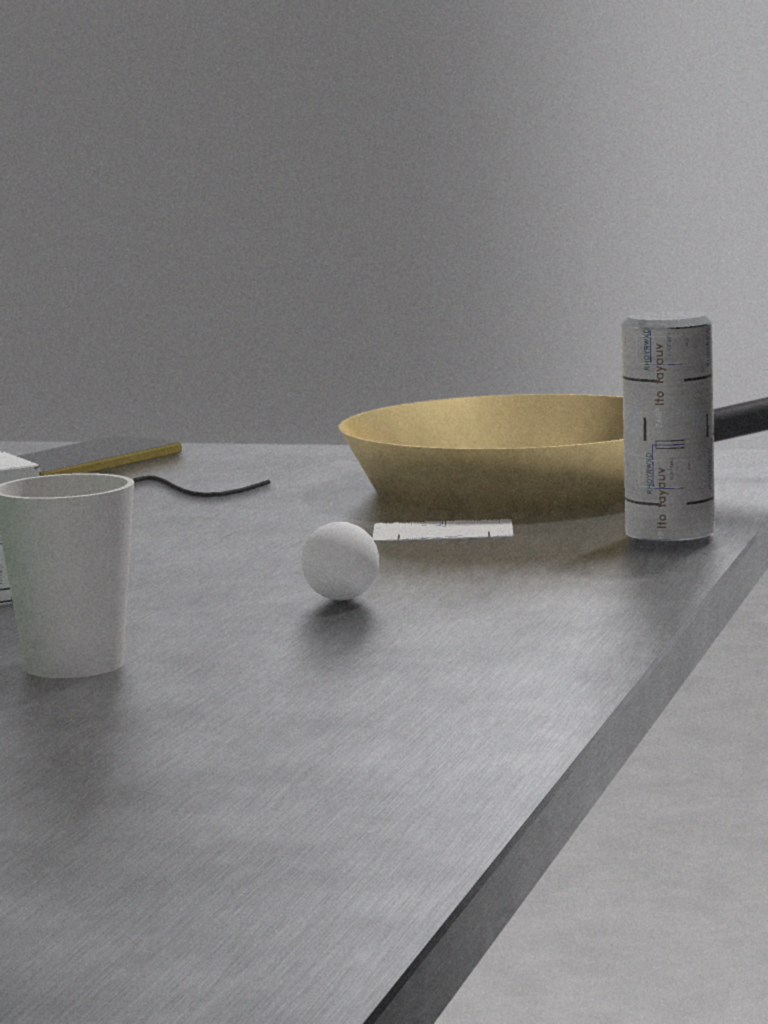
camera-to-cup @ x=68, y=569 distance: 4.1 feet
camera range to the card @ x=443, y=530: 5.2 feet
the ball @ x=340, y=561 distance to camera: 4.5 feet
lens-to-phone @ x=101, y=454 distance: 6.2 feet
